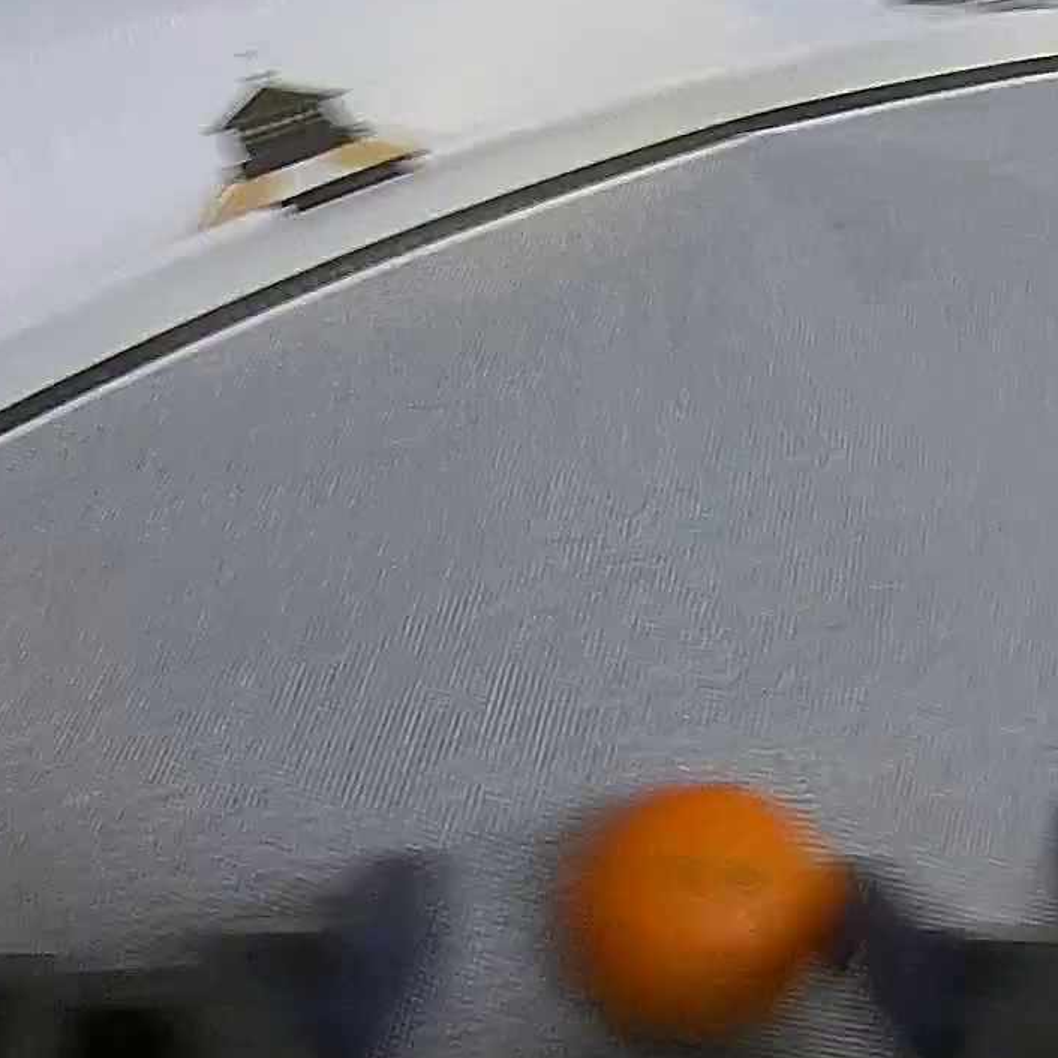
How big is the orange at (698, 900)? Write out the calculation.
Real span ≈ 3.5 cm
Edge pixels: (604, 1009), (781, 807)
Span in pixels = sqrt((781 - 604)^2 + (1009 - 807)^2) = 269 px
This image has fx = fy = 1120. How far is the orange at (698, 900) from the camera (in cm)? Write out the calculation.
Distance = focal length * real span / span in pixels = 1120 * 3.5 / 269 = 14.6 cm
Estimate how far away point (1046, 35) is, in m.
0.32
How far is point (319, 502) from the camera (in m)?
0.20
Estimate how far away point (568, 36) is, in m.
0.28
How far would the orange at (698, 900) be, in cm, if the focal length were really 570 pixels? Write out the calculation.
Distance = focal length * real span / span in pixels = 570 * 3.5 / 269 = 7.4 cm
